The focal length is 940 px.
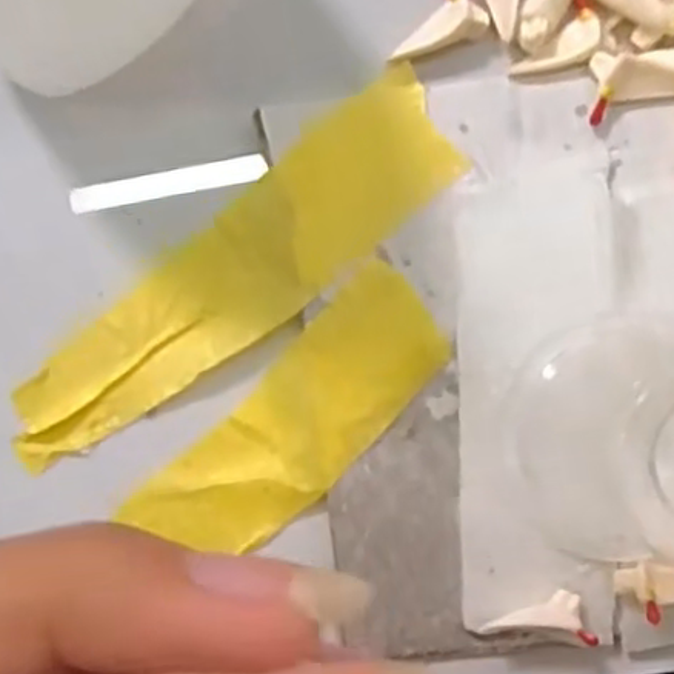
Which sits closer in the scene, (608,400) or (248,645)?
(248,645)

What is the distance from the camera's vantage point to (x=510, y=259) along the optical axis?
15.1 centimetres

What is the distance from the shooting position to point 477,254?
0.495ft

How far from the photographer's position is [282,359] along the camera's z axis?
0.495 ft

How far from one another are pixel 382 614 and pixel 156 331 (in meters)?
0.059

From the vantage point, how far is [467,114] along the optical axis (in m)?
0.155

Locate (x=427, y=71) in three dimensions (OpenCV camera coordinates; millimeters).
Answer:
(14, -41, 156)

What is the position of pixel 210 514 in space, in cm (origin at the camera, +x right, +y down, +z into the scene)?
(-2.1, 2.9, 15.2)

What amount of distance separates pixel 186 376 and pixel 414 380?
0.036 metres

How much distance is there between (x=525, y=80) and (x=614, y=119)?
15 millimetres

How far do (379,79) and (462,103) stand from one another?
0.044 ft

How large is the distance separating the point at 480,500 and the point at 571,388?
0.88 inches

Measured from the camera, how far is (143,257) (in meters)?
0.151

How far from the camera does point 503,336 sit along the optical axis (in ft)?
0.493

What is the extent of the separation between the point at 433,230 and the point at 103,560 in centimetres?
8.7

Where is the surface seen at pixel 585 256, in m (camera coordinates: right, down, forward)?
(0.037, -0.012, 0.151)

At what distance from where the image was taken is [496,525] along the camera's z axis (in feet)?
0.495

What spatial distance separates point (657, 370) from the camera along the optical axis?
0.151m

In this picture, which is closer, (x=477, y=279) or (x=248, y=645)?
(x=248, y=645)

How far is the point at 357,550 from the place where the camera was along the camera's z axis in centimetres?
15.1

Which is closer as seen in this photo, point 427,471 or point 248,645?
point 248,645
